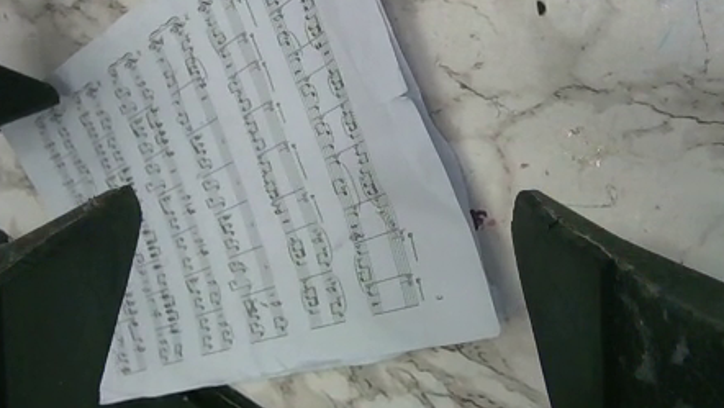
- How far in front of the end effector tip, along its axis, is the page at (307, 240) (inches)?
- 2.9 in.
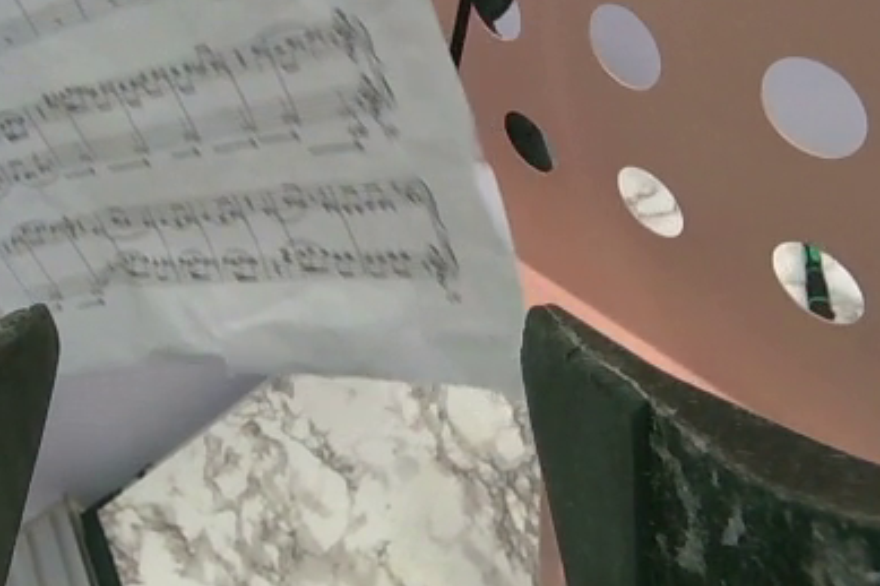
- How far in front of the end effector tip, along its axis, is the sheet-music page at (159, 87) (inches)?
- 4.3 in.
